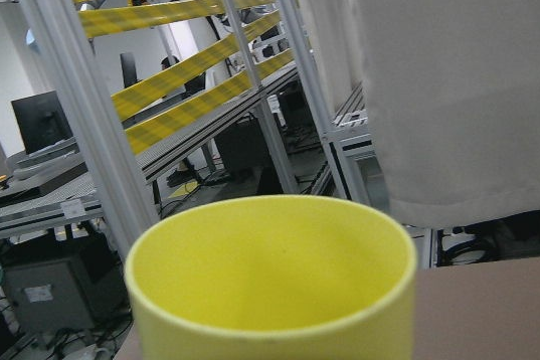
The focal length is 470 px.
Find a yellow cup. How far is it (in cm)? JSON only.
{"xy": [264, 277], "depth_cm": 16.1}
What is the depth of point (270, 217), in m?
0.162
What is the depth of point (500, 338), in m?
0.280
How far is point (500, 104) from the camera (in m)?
0.817
